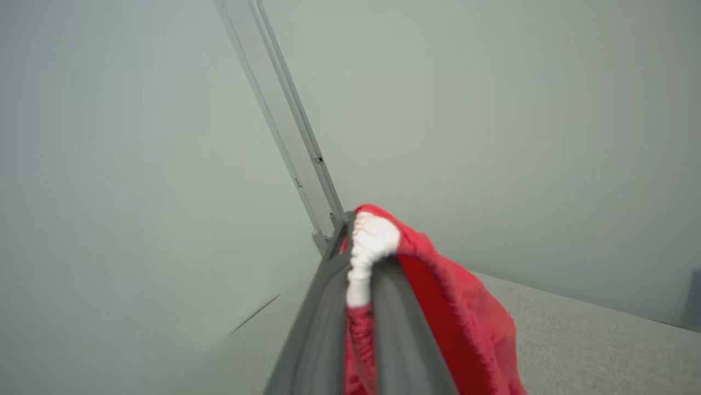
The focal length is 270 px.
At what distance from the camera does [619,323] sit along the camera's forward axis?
0.27 meters

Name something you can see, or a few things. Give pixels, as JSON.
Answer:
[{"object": "white elastic hem", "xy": [373, 241]}]

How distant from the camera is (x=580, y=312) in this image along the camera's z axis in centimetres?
29.5

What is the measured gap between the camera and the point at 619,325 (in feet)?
0.88
